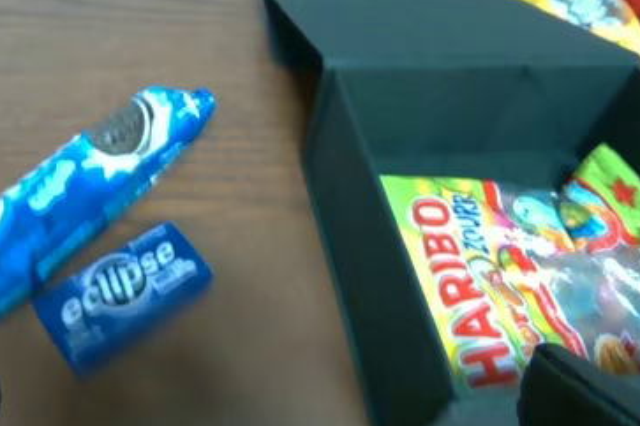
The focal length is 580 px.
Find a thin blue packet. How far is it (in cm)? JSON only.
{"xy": [0, 256], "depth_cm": 25.6}
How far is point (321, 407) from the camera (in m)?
0.265
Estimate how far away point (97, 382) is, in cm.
26.1
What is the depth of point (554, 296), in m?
0.294
